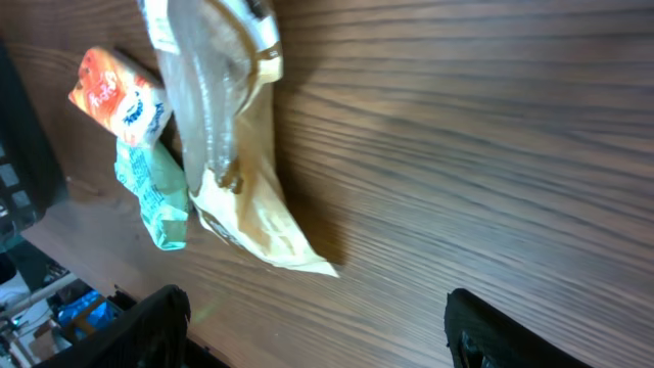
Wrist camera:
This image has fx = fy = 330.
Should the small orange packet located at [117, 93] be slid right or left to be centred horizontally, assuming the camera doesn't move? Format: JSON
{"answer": "right"}

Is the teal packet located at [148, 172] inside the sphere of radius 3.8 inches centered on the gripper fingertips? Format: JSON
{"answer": false}

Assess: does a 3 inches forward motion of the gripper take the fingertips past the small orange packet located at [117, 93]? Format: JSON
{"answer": false}

